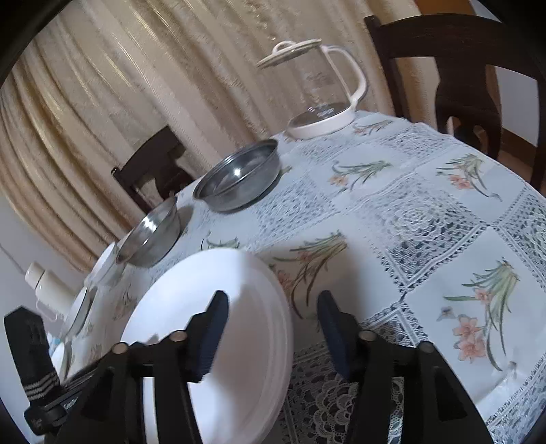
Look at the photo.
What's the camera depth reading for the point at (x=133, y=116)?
556 millimetres
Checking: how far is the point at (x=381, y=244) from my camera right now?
148 millimetres
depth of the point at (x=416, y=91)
562 millimetres
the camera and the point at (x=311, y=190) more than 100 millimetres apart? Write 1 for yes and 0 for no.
1
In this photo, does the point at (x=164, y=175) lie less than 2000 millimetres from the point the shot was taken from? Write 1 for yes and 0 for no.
1
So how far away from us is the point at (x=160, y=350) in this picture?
64 millimetres
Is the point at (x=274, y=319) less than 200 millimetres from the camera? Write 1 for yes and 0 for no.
1
